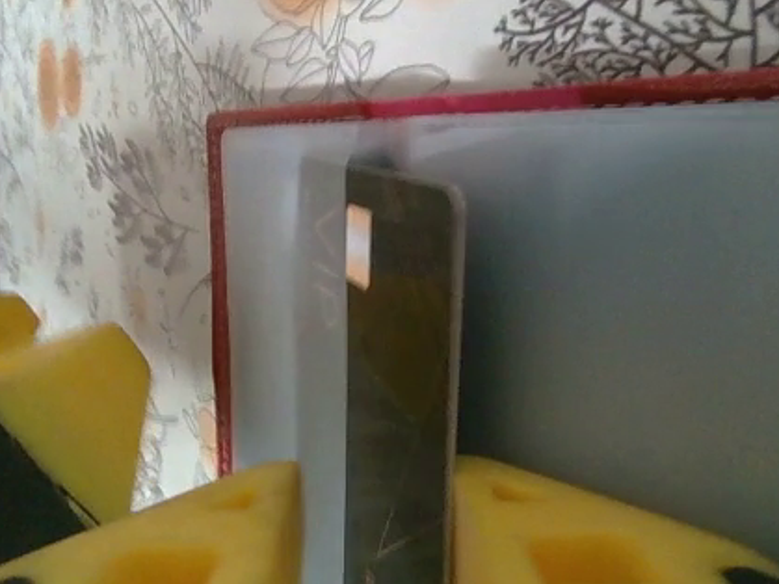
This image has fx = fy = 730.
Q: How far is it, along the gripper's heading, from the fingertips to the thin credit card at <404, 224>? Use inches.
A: approximately 0.3 inches
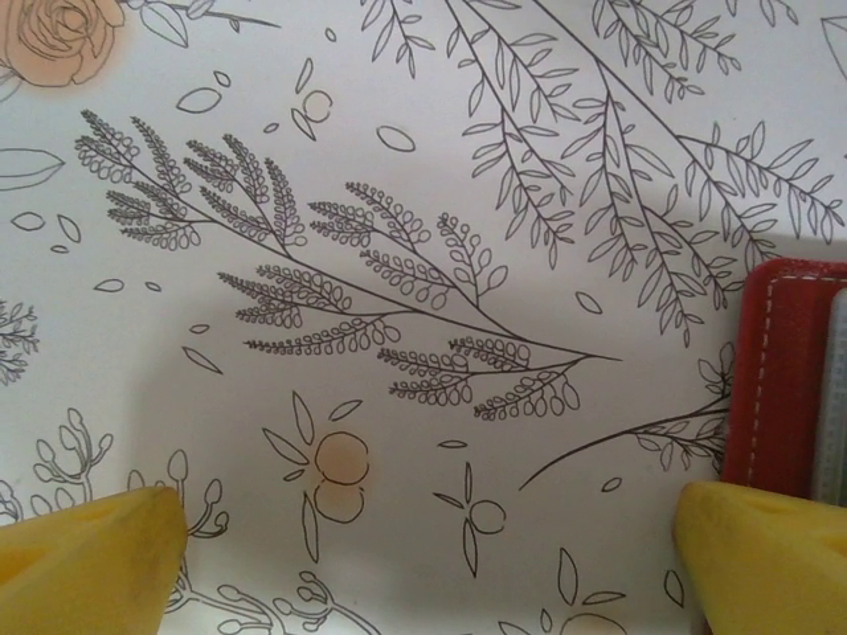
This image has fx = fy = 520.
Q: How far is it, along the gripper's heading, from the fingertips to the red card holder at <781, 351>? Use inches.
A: approximately 0.3 inches
